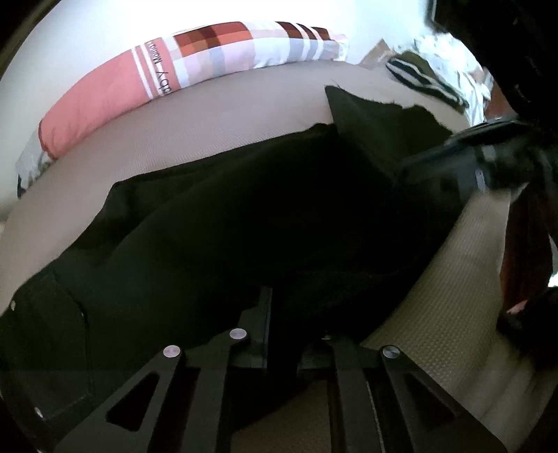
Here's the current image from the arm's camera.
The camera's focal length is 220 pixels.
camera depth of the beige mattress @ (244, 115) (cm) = 27.9
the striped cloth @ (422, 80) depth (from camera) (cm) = 53.1
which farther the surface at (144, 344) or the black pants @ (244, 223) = black pants @ (244, 223)
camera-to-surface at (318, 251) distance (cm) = 14.7
